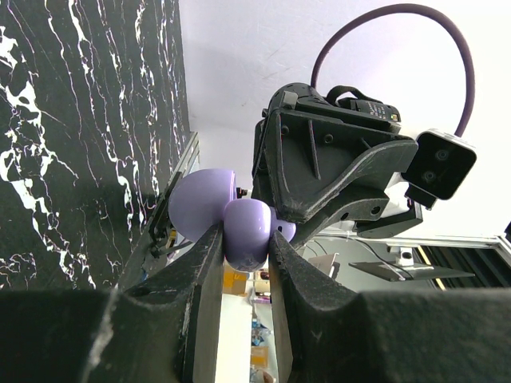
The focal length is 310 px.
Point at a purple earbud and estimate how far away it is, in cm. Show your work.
Location: (247, 219)
Endpoints: (247, 199), (247, 271)
Span in the image = 271 - 199 = 72 px
Real span ≈ 3.3 cm
Depth = focal length * real span / span in the image = 310 * 3.3 / 72 = 14.2 cm
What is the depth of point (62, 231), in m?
0.273
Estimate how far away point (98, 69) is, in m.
0.322
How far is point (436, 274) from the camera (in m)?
0.856
